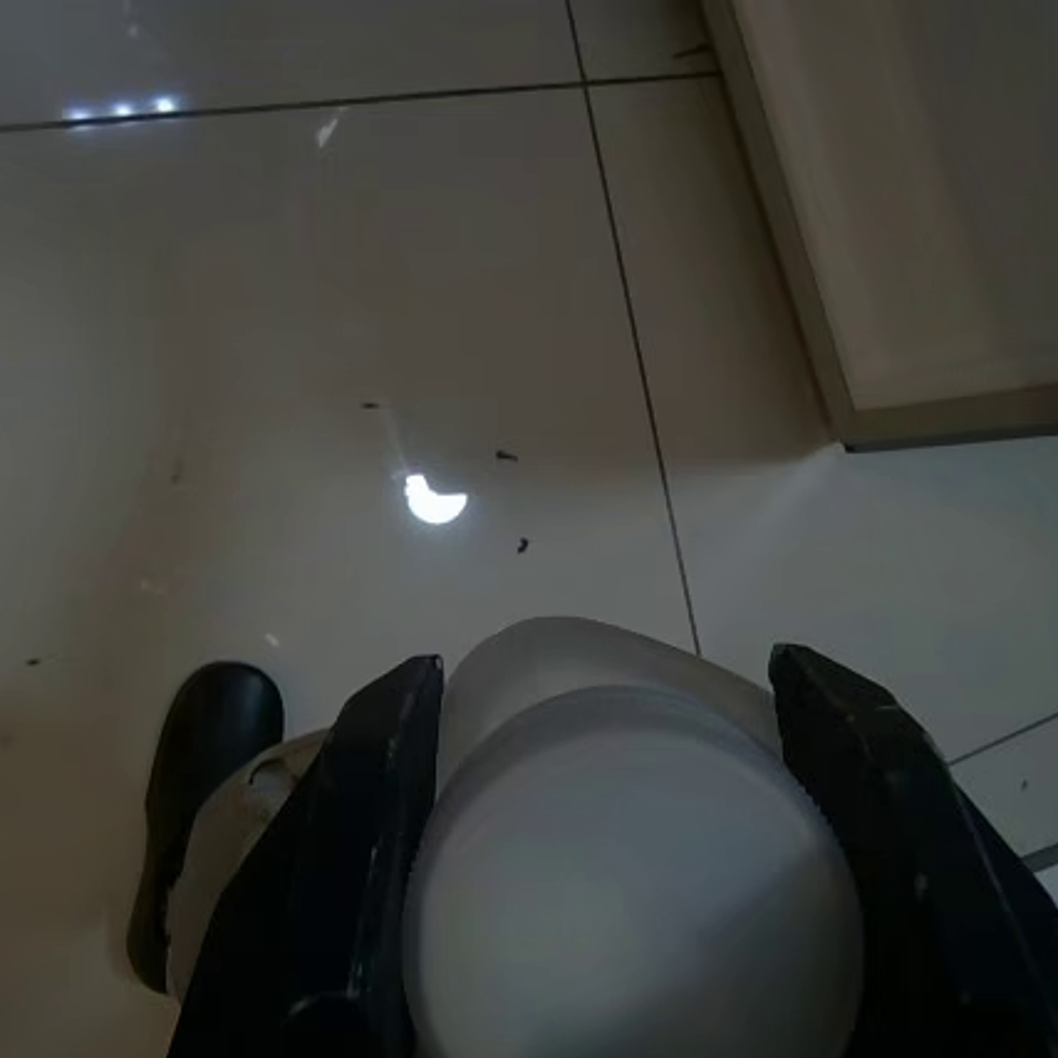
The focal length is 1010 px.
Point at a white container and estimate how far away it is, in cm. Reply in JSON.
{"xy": [628, 932], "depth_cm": 7.4}
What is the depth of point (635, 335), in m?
0.733
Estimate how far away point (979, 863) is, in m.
0.072
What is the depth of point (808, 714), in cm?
9.4
